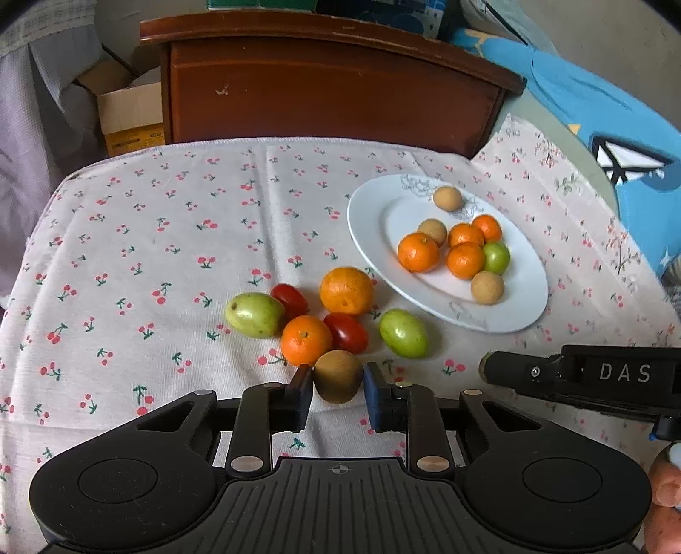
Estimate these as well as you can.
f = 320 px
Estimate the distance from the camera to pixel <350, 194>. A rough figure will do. 310 mm
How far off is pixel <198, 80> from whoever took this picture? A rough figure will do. 266 mm
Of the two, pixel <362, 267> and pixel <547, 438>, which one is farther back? pixel <362, 267>
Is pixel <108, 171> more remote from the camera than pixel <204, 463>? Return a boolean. true
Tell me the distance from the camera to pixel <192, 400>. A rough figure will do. 87 mm
